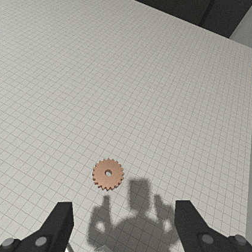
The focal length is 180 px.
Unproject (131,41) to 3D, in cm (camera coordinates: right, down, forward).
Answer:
(1.8, -26.9, 57.0)

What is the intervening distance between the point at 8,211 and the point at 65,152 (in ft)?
0.41

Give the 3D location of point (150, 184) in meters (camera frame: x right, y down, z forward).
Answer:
(0.045, 0.109, 0.335)

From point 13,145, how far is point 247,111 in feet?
1.85

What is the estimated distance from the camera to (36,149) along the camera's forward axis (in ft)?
1.09

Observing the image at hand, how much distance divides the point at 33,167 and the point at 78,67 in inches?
10.93

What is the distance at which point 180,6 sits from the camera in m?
1.06

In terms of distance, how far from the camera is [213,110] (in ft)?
1.53

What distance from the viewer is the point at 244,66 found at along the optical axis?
60.4cm

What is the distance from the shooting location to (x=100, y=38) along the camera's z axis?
55.2 cm

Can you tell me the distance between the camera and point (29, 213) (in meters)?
0.28

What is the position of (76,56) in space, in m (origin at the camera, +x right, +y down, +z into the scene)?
(-0.138, -0.192, 0.489)

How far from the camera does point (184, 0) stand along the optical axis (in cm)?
103.5

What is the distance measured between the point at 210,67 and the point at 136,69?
0.812 feet

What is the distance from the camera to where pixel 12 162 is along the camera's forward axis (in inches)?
12.33

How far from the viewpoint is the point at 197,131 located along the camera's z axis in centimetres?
42.1
